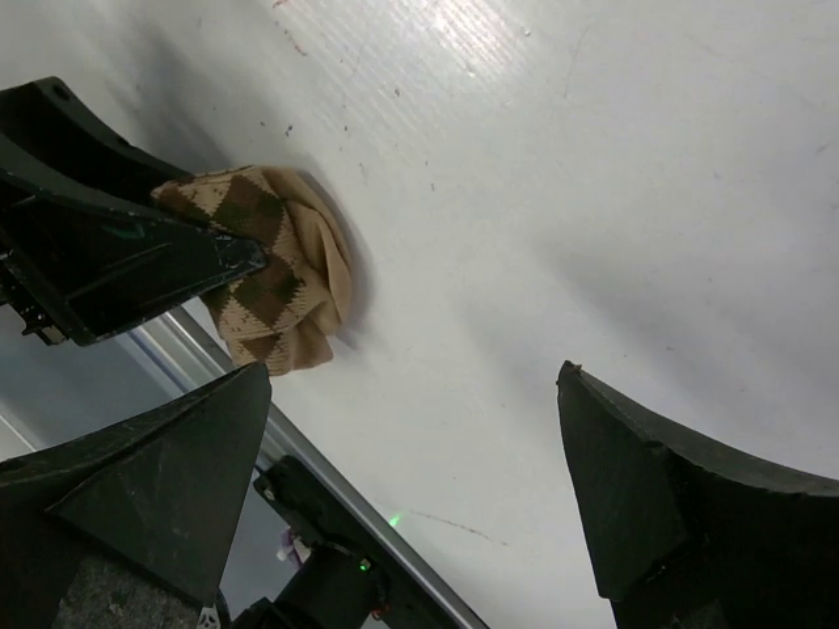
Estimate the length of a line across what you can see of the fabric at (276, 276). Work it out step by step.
Physical size: about 10.7 cm
Edges: (227, 172), (319, 364)
Size in pixels = sqrt((319 - 227)^2 + (364 - 172)^2) = 213 px
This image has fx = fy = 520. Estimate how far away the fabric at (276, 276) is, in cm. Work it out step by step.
Depth = focal length * physical size / size in pixels = 520 * 10.7 / 213 = 26.1 cm
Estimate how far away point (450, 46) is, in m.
0.187
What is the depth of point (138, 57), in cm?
26.3
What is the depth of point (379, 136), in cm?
21.9
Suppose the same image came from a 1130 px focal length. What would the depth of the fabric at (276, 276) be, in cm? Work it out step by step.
Depth = focal length * physical size / size in pixels = 1130 * 10.7 / 213 = 56.8 cm
